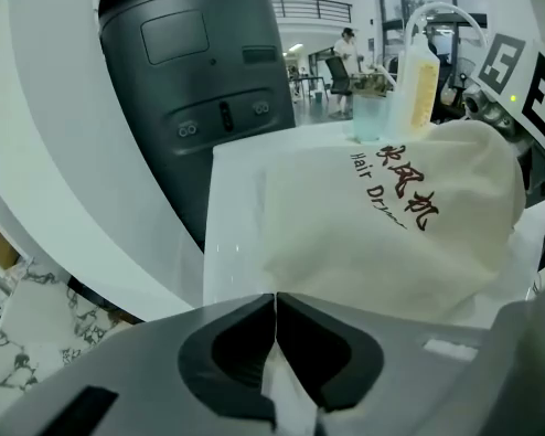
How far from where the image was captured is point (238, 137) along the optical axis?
473mm

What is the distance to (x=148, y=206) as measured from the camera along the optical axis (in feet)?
1.120

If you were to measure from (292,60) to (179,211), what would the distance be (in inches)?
222.85

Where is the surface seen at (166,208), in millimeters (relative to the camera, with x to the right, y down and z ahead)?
(-299, -25, 424)

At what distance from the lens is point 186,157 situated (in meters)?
0.433

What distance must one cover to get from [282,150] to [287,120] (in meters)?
0.302

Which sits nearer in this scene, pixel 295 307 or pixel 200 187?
pixel 295 307

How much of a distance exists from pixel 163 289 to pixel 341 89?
2.924 metres

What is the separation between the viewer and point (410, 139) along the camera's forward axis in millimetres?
337

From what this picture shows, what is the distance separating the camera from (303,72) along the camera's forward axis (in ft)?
12.555

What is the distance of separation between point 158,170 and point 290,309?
518 millimetres

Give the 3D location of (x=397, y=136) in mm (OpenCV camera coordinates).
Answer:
(318, -205, 334)

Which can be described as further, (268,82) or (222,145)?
(268,82)

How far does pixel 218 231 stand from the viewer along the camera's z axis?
0.590 ft

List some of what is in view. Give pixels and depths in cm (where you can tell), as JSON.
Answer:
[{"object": "dark grey machine", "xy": [200, 70], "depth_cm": 31.7}, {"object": "bag", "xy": [388, 222]}]

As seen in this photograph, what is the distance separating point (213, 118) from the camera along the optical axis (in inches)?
16.08

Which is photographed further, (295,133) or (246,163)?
(295,133)

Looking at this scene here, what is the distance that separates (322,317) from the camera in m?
0.075
